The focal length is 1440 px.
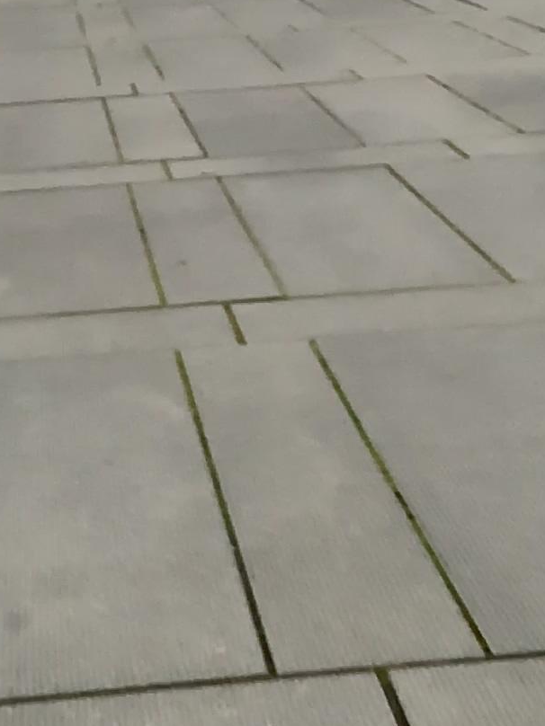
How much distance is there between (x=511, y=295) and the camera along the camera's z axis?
4636mm

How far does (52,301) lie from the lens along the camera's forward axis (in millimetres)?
4686

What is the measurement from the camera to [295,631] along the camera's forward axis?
283 cm

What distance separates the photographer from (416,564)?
10.1 ft

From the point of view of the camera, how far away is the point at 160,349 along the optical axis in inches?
169

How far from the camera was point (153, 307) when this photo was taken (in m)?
4.61

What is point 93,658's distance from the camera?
2746 millimetres

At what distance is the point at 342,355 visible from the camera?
13.8 ft
